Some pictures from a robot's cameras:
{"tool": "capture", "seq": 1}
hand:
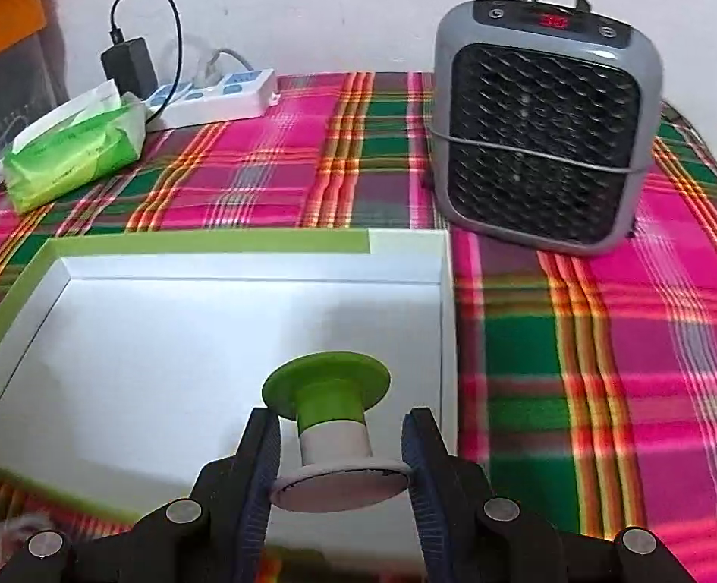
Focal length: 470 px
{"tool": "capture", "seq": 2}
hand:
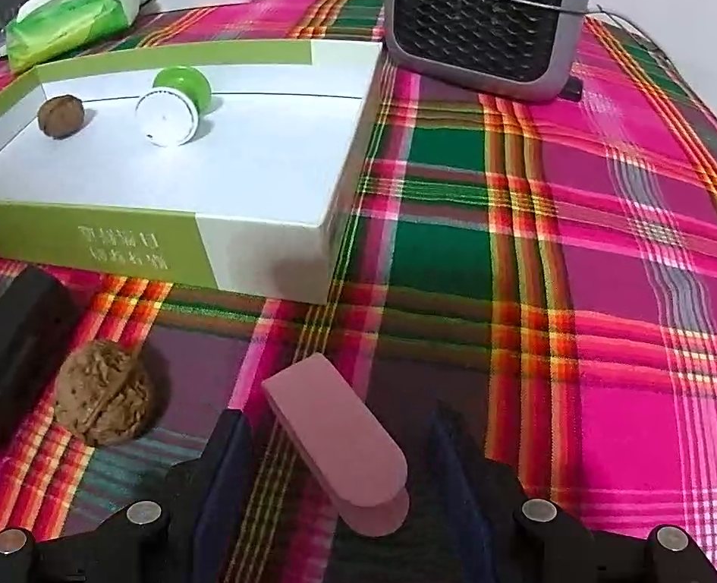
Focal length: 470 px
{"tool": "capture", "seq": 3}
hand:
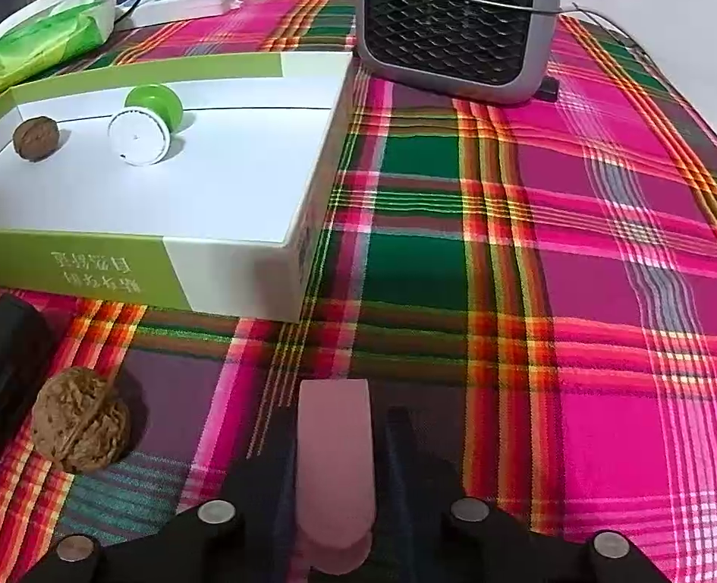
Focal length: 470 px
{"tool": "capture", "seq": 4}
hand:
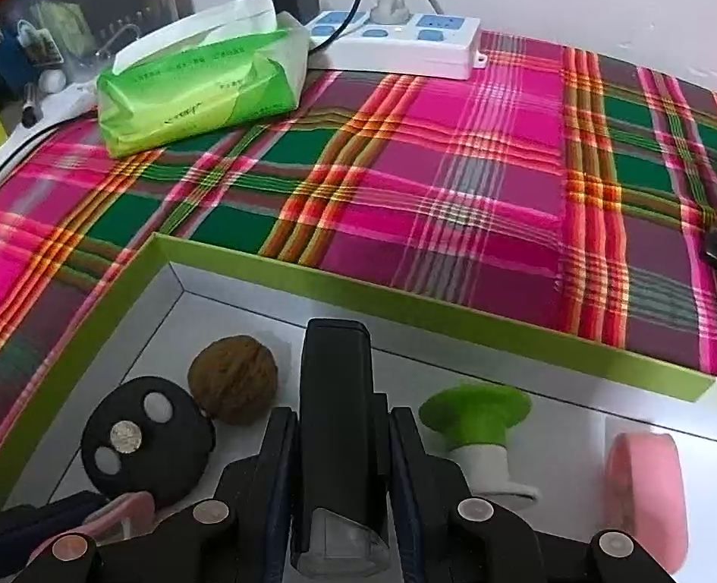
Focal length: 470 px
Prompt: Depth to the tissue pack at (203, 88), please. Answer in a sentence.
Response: The depth is 25.7 cm.

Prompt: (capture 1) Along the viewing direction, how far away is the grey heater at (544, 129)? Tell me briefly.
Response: Approximately 19.9 cm.

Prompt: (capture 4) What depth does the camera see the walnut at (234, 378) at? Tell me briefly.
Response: Close to 14.0 cm.

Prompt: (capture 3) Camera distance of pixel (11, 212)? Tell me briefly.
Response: 19.3 cm, roughly.

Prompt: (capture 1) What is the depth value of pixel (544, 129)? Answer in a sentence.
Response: I'd say 19.9 cm.

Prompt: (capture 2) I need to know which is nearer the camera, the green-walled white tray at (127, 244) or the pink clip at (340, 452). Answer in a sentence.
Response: The pink clip is closer.

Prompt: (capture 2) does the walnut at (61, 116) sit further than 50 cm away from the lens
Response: Nope.

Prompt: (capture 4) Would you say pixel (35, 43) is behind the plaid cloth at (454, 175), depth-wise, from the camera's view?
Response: Yep.

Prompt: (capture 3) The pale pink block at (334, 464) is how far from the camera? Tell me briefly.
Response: Close to 10.4 cm.

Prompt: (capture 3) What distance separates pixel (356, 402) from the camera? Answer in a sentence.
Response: Pixel (356, 402) sits about 11.5 cm away.

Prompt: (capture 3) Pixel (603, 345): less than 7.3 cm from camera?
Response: Nope.

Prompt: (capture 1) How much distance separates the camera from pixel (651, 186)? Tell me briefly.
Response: About 30.2 cm from the camera.

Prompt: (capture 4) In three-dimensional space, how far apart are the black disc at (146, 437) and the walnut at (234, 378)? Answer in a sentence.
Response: It comes to 3.4 cm.

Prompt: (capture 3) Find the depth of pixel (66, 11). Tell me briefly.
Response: 32.4 cm or so.

